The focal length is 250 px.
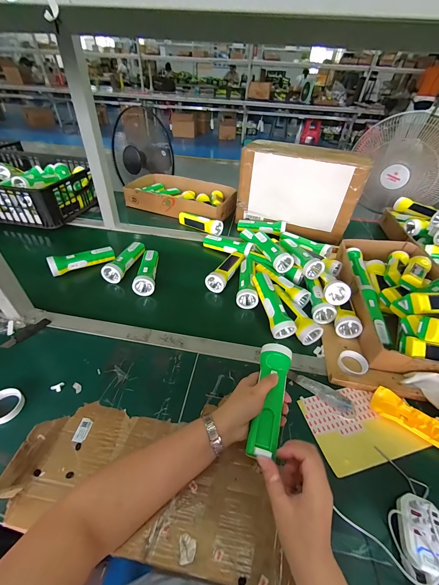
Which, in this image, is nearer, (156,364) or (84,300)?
(156,364)

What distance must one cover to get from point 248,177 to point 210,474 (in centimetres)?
81.7

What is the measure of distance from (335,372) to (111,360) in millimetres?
443

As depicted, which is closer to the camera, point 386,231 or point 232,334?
point 232,334

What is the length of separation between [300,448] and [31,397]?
44.1 centimetres

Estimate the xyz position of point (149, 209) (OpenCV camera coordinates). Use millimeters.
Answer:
(-278, -327, 985)

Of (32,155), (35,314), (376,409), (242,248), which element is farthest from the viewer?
(32,155)

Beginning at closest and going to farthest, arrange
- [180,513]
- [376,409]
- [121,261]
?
[180,513], [376,409], [121,261]

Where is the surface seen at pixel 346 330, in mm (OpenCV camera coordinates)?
(282, 83, 552)

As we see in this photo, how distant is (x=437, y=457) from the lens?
400 mm

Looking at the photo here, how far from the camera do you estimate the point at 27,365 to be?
478mm

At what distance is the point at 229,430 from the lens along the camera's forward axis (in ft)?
1.126

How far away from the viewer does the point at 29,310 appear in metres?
0.575

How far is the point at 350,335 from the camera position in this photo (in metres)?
0.547

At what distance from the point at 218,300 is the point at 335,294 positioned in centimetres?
29.5

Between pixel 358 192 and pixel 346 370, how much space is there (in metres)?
0.541

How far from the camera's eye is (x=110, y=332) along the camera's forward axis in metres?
0.543

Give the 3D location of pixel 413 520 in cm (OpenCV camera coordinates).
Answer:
(24.5, 29.0, 31.6)

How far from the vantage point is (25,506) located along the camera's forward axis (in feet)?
1.096

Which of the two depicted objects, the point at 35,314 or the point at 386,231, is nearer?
the point at 35,314

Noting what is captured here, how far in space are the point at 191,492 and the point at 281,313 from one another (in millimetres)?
365

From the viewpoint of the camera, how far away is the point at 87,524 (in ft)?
0.857

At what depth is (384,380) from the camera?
48.9 cm
